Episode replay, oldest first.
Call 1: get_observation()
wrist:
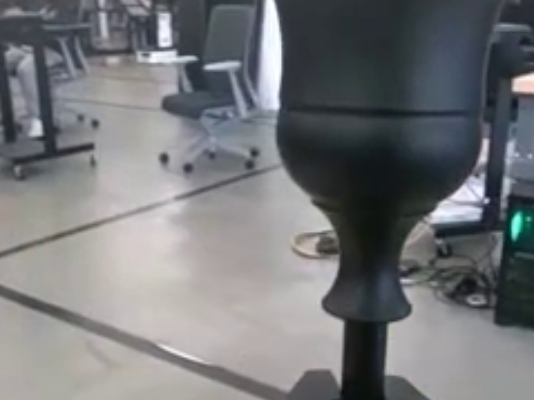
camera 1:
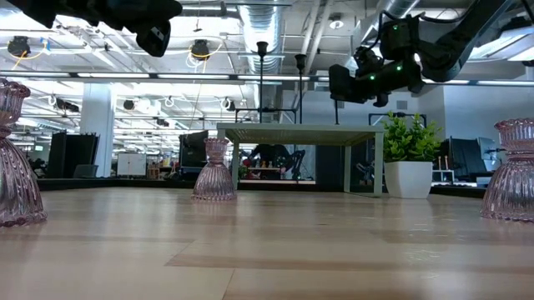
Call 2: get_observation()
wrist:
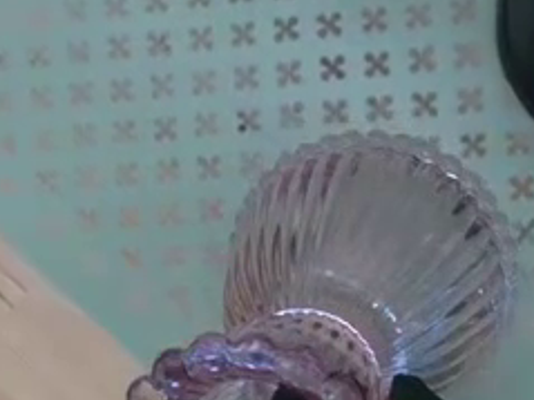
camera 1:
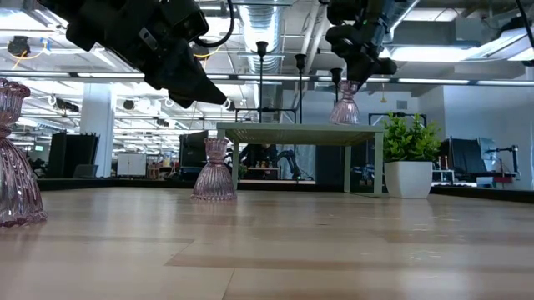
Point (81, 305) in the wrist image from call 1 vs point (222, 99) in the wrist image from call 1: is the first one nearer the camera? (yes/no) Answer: yes
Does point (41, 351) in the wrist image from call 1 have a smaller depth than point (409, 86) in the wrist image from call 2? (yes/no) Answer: no
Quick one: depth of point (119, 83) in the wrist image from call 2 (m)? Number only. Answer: 0.20
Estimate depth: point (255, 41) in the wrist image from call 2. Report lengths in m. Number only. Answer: 0.19
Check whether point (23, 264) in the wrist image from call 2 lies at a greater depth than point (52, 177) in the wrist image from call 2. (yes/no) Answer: yes
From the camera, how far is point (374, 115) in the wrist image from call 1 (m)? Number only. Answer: 0.08
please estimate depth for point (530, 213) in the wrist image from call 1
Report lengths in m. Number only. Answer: 2.42
